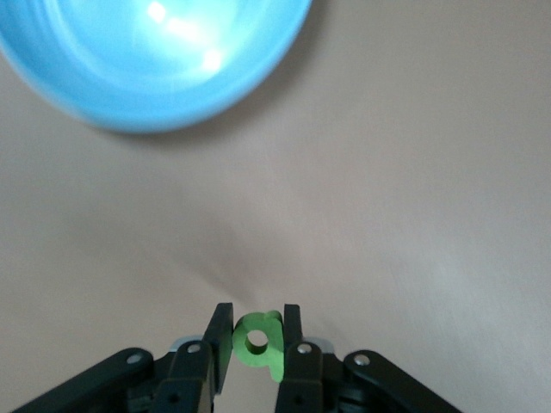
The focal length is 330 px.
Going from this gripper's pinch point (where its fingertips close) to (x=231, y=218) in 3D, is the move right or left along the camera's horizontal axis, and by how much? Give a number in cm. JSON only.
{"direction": "left", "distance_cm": 1.9}

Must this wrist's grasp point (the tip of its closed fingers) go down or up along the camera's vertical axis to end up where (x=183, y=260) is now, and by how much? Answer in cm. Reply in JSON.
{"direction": "up", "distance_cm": 3.0}

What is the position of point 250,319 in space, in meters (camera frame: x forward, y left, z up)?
(0.150, 0.013, -0.049)

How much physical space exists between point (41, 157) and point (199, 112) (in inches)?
4.71

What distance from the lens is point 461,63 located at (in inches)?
7.80

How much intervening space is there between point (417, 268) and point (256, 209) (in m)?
0.107

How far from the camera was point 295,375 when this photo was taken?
0.319 ft

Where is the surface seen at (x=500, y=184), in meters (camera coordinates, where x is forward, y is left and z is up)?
(0.200, -0.134, 0.016)

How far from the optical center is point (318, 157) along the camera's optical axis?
0.206 m

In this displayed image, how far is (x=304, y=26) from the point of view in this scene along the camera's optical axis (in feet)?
0.661

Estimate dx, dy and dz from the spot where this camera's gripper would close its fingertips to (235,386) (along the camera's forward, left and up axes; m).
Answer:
(0.054, 0.018, -0.054)

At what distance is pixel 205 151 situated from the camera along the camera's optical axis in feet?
0.690

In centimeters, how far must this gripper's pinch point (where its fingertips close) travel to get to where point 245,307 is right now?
5.2

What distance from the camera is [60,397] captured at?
0.301 feet

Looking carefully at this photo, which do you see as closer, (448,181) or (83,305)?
(448,181)

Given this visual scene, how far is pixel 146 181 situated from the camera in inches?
8.43

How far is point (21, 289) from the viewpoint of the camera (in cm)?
22.4

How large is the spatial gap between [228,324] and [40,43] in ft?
0.662

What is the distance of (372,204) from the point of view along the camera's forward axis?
206mm

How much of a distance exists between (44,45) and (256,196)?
158 mm

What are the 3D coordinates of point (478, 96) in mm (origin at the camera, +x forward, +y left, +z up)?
(198, -120, 68)

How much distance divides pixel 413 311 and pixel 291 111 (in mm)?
146

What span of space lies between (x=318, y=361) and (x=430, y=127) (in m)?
0.156
